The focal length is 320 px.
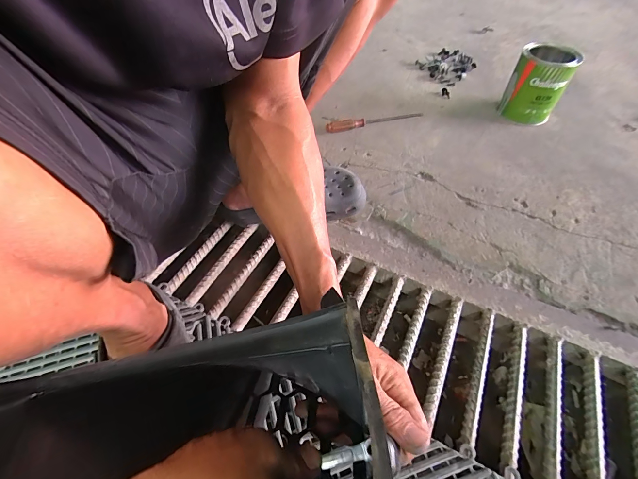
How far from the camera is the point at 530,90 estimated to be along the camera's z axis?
2.308ft

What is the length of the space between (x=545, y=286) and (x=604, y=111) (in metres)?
0.60

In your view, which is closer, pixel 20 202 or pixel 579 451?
pixel 20 202

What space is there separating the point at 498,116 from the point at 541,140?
0.388 ft

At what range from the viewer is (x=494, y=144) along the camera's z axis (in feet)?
2.33

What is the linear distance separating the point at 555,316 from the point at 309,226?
1.363 ft

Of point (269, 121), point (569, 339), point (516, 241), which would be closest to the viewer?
point (269, 121)

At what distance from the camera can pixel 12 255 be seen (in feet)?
0.46

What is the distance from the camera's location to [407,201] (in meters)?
0.61

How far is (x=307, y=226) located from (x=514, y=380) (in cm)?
35.1

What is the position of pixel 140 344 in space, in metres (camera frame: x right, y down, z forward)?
(-0.198, 0.116, 0.355)

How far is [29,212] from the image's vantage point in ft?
0.44

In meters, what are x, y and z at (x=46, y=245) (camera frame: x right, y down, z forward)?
(-0.130, 0.003, 0.152)

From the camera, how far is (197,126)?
1.073ft

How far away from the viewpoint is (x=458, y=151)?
680 millimetres

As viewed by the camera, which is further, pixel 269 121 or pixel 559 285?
pixel 559 285

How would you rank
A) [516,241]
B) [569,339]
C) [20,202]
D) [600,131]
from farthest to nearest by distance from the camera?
1. [600,131]
2. [516,241]
3. [569,339]
4. [20,202]

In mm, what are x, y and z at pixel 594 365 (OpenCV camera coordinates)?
(368, 168, 439)

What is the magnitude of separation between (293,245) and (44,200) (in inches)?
8.06

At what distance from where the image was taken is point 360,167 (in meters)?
0.67

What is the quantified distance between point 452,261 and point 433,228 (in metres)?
0.07

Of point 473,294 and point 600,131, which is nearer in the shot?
point 473,294

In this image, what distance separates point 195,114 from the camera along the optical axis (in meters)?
0.32
